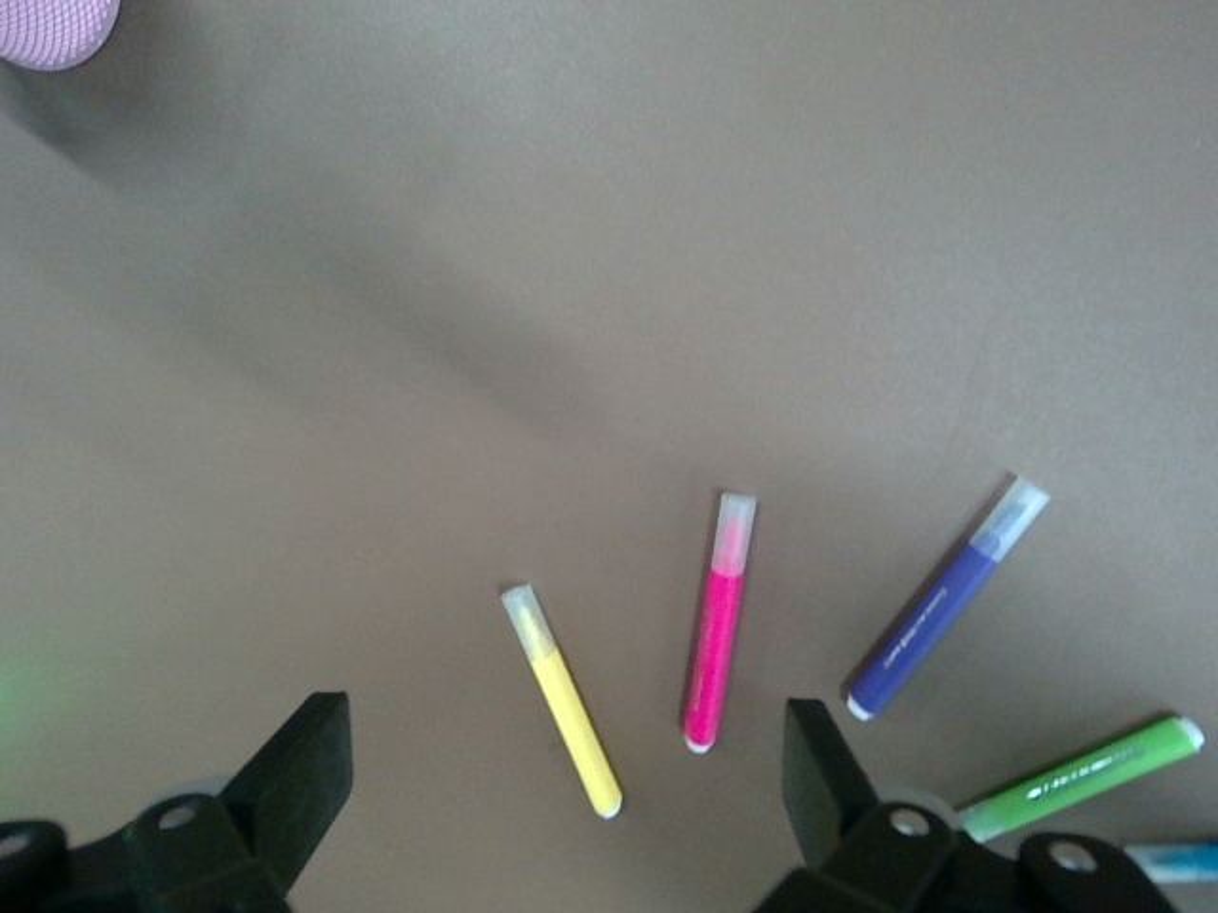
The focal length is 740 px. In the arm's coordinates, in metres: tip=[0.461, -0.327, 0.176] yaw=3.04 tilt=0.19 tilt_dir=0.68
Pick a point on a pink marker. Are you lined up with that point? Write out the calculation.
Pink marker: at (726, 584)
Spot straight below the gripper: (643, 513)
Gap right in the picture ≈ 0.038 m
Gap up in the picture ≈ -0.030 m
Picture right, in the arm's axes = (cos(yaw), sin(yaw)) = (cos(3.04), sin(3.04)) = (-0.995, 0.101)
Picture up, in the arm's axes = (-sin(yaw), cos(yaw)) = (-0.101, -0.995)
Move = gap right × picture right + gap up × picture up = 0.038 × (-0.995, 0.101) + (-0.030) × (-0.101, -0.995) = (-0.035, 0.034) m
Goal = tip + move = (0.461, -0.327) + (-0.035, 0.034) = (0.426, -0.293) m
Distance to move = √((-0.035)² + 0.034²) = 0.049 m
Lined up (within 0.02 m)? 0.049 ≥ 0.02, so no
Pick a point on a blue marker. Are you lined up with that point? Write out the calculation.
Blue marker: at (1021, 505)
Spot straight below the gripper: (643, 513)
Gap right in the picture ≈ 0.161 m
Gap up in the picture ≈ 0.008 m
Picture right, in the arm's axes = (cos(yaw), sin(yaw)) = (cos(3.04), sin(3.04)) = (-0.995, 0.101)
Picture up, in the arm's axes = (-sin(yaw), cos(yaw)) = (-0.101, -0.995)
Move = gap right × picture right + gap up × picture up = 0.161 × (-0.995, 0.101) + 0.008 × (-0.101, -0.995) = (-0.161, 0.008) m
Goal = tip + move = (0.461, -0.327) + (-0.161, 0.008) = (0.300, -0.319) m
Distance to move = √((-0.161)² + 0.008²) = 0.161 m
Lined up (within 0.02 m)? 0.161 ≥ 0.02, so no
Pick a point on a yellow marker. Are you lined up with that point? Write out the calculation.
Yellow marker: at (522, 607)
Spot straight below the gripper: (643, 513)
Gap right in the picture ≈ -0.059 m
Gap up in the picture ≈ -0.046 m
Picture right, in the arm's axes = (cos(yaw), sin(yaw)) = (cos(3.04), sin(3.04)) = (-0.995, 0.101)
Picture up, in the arm's axes = (-sin(yaw), cos(yaw)) = (-0.101, -0.995)
Move = gap right × picture right + gap up × picture up = -0.059 × (-0.995, 0.101) + (-0.046) × (-0.101, -0.995) = (0.063, 0.040) m
Goal = tip + move = (0.461, -0.327) + (0.063, 0.040) = (0.524, -0.287) m
Distance to move = √(0.063² + 0.040²) = 0.075 m
Lined up (within 0.02 m)? 0.075 ≥ 0.02, so no
